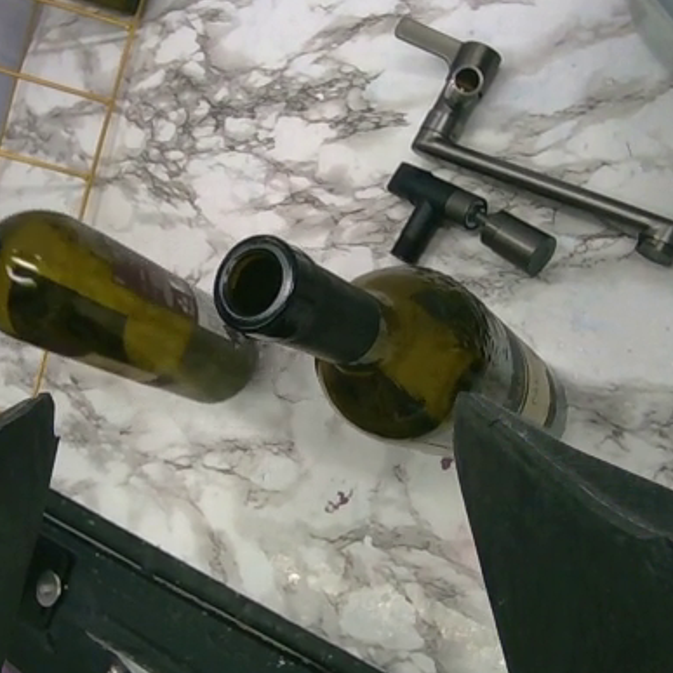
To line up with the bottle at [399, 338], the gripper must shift right.
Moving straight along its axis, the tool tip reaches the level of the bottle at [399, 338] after 7 cm.
